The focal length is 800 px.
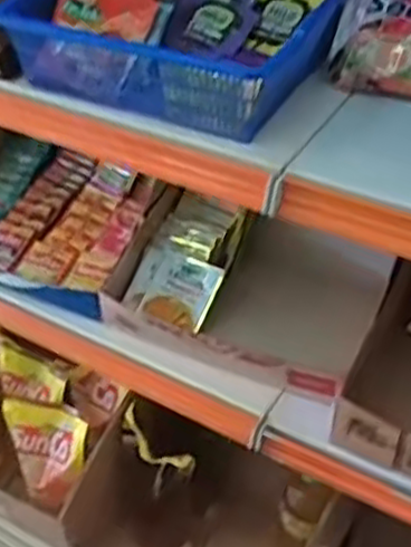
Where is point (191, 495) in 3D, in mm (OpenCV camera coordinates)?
(-22, 343, 1243)

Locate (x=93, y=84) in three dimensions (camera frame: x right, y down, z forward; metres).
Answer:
(-0.111, -0.187, 0.791)

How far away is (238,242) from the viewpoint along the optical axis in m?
1.09

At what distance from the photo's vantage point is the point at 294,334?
115.0 centimetres

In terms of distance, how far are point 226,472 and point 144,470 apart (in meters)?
0.12

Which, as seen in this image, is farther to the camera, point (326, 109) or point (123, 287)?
point (123, 287)

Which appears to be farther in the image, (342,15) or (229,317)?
(229,317)

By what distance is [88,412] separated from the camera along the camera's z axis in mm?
1285

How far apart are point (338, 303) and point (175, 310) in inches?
8.79

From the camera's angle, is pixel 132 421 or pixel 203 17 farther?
pixel 132 421

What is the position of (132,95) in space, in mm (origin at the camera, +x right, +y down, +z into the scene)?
(-71, -171, 773)

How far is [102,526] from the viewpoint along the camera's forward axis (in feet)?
4.01

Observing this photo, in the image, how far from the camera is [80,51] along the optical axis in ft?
2.54

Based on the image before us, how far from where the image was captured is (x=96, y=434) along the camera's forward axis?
1353 millimetres

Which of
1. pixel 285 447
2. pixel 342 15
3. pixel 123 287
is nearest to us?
pixel 342 15

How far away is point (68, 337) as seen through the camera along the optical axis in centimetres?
108.2

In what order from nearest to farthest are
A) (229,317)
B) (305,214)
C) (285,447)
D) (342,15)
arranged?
(305,214), (342,15), (285,447), (229,317)

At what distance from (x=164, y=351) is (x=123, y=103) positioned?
365 mm

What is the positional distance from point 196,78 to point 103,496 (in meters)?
0.73

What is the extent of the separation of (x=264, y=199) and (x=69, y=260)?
0.50 meters

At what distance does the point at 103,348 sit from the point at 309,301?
0.29 m

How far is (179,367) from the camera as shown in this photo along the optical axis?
102.8cm

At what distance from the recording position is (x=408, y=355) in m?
0.99
